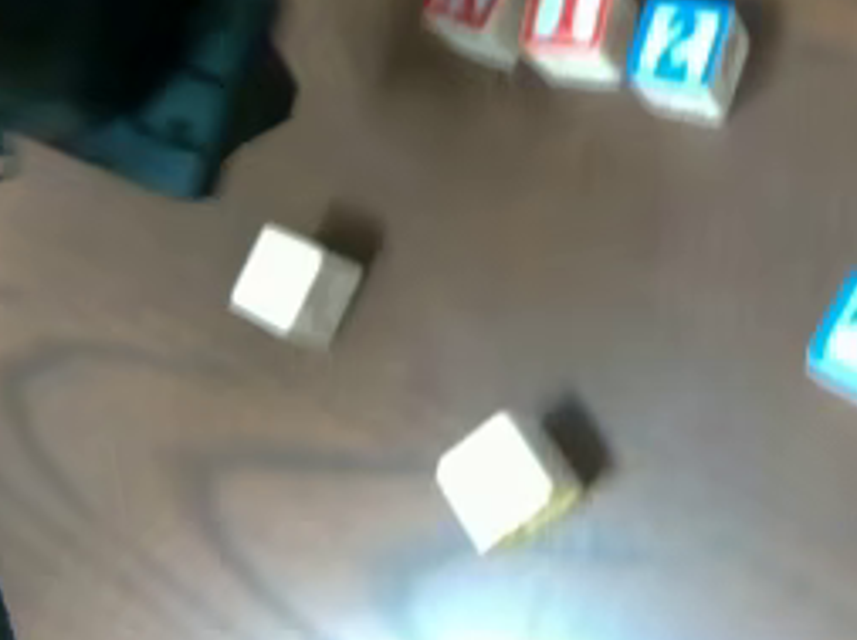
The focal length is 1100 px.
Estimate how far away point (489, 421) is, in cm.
38.5
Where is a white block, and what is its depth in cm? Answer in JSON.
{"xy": [293, 292], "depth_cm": 39.4}
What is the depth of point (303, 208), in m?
0.437
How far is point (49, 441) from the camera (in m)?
0.460
